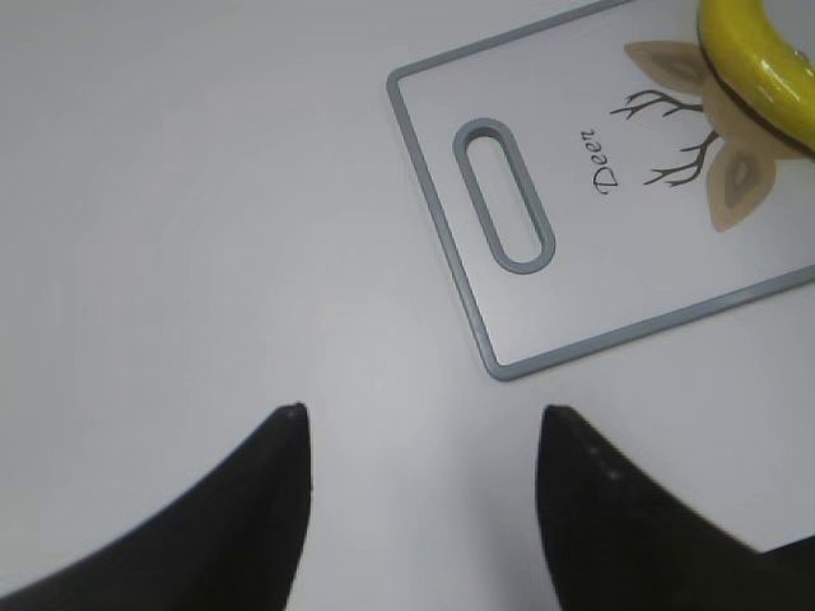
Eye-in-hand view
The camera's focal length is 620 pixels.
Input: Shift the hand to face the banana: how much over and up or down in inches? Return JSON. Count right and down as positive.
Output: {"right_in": 7.9, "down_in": -2.6}
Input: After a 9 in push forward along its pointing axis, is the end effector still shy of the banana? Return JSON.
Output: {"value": true}
